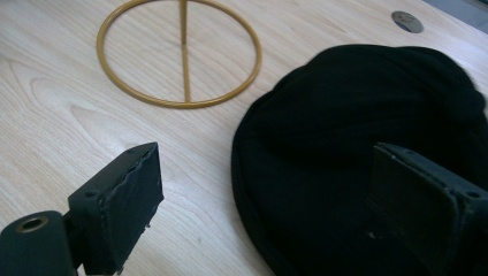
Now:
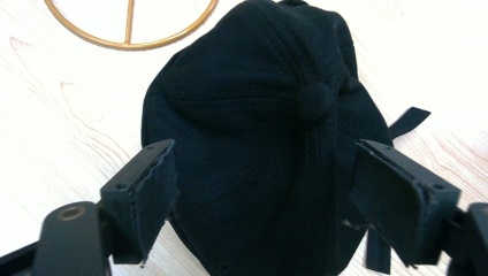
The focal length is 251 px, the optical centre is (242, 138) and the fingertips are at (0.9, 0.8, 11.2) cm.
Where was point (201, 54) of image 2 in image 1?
[307, 90]
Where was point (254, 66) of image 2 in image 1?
[373, 91]
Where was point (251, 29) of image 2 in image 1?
[360, 62]
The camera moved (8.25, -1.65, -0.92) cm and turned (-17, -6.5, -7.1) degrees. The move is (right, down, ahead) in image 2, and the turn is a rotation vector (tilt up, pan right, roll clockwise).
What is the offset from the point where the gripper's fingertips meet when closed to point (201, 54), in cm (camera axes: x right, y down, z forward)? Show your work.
In image 1: (307, 90)
Lens distortion: small
With the camera's turn undone = (307, 90) rotated by (17, 6.5, 7.1) degrees = (359, 14)
Disparity in x = 359 - 201 = 158 px
Pixels from centre = 359 - 242 = 117 px
Depth = (focal length * move right - pixels from centre * move ahead) / disparity = (251 * 8.25 - 117 * (-0.92)) / 158 = (2070.75 - (-107.64)) / 158 = 2178.39 / 158 = 13.8 cm
Right of the camera = (x - centre x) * depth / focal length = (201 - 242) * 13.8 / 251 = -2.3 cm
Down from the camera = (y - centre y) * depth / focal length = (54 - 138) * 13.8 / 251 = -4.6 cm
From the fingertips = (right, down, depth) - fingertips = (-2.3, -4.6, 13.8) - (0.9, 0.8, 11.2) = (-3.2, -5.4, 2.6) cm
Is that point where the fingertips would close? no
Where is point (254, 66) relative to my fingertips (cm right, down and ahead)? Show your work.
In image 1: (373, 91)
Lens distortion: small
With the camera's turn undone = (373, 91) rotated by (17, 6.5, 7.1) degrees = (439, 22)
Disparity in x = 439 - 254 = 185 px
Pixels from centre = 439 - 242 = 197 px
Depth = (focal length * move right - pixels from centre * move ahead) / disparity = (251 * 8.25 - 197 * (-0.92)) / 185 = (2070.75 - (-181.24)) / 185 = 2251.99 / 185 = 12.2 cm
Right of the camera = (x - centre x) * depth / focal length = (254 - 242) * 12.2 / 251 = 0.6 cm
Down from the camera = (y - centre y) * depth / focal length = (66 - 138) * 12.2 / 251 = -3.5 cm
From the fingertips = (right, down, depth) - fingertips = (0.6, -3.5, 12.2) - (0.9, 0.8, 11.2) = (-0.3, -4.3, 1.0) cm
Is that point where the fingertips would close? no
